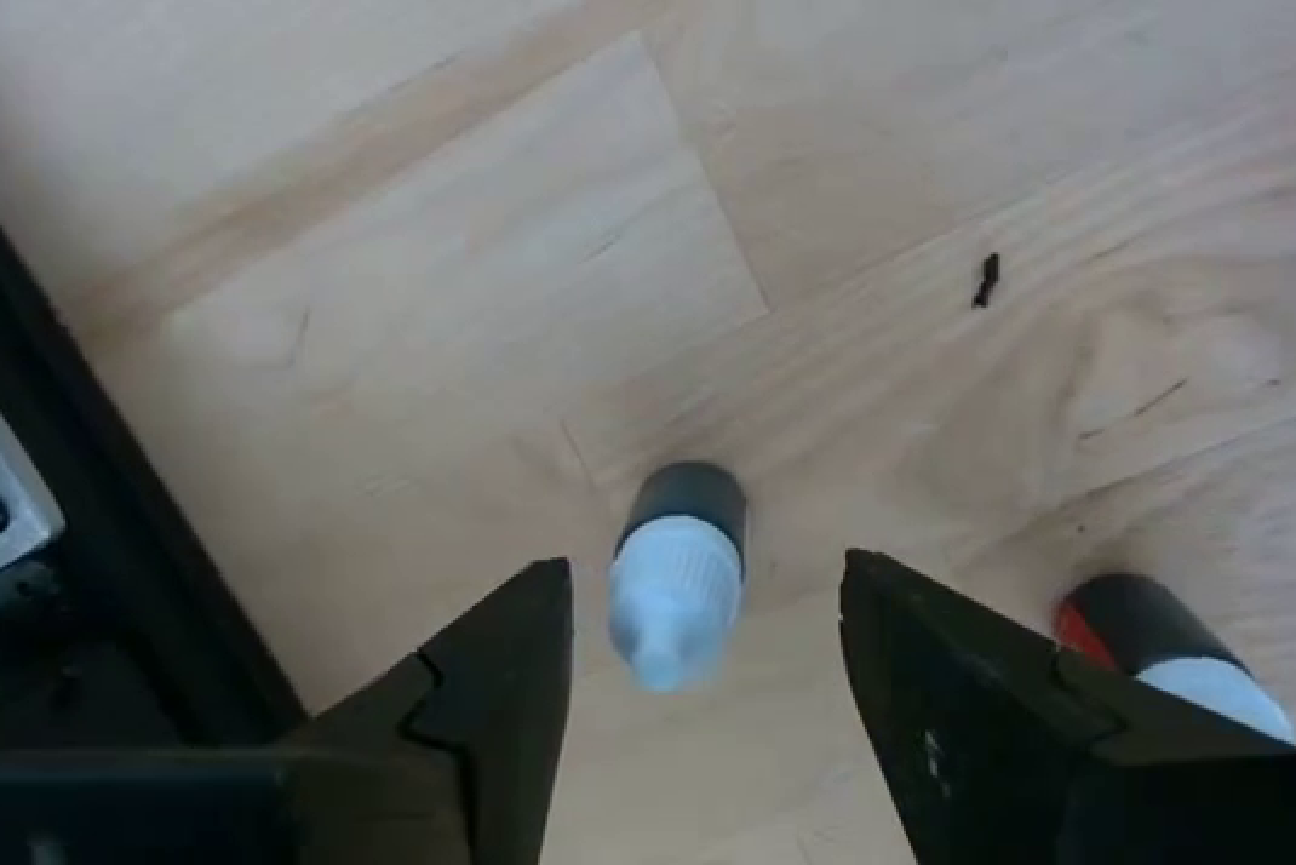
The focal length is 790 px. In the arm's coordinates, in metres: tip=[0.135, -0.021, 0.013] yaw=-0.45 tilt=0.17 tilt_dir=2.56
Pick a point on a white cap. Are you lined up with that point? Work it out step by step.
White cap: pixel (677, 573)
Spot straight below the gripper: (699, 573)
Error right in the image ≈ -0.004 m
Error up in the image ≈ 0.000 m
Image right, in the arm's axes = (cos(yaw), sin(yaw)) = (cos(-0.45), sin(-0.45)) = (0.900, -0.435)
Image up, in the arm's axes = (-sin(yaw), cos(yaw)) = (0.435, 0.900)
Move = error right × image right + error up × image up = -0.004 × (0.900, -0.435) + 0.000 × (0.435, 0.900) = (-0.004, 0.002) m
Goal = tip + move = (0.135, -0.021) + (-0.004, 0.002) = (0.131, -0.019) m
Distance to move = √((-0.004)² + 0.002²) = 0.004 m
Lined up (within 0.02 m)? 0.004 < 0.02, so yes
